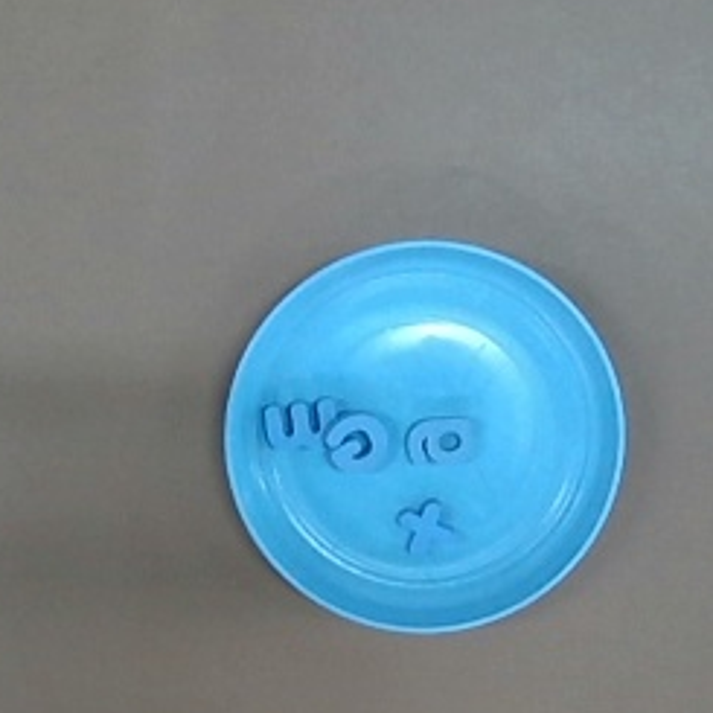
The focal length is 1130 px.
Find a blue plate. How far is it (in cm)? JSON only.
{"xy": [423, 408], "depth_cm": 57.7}
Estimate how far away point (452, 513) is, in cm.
58.6
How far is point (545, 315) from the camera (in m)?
0.56
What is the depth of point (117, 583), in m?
0.61
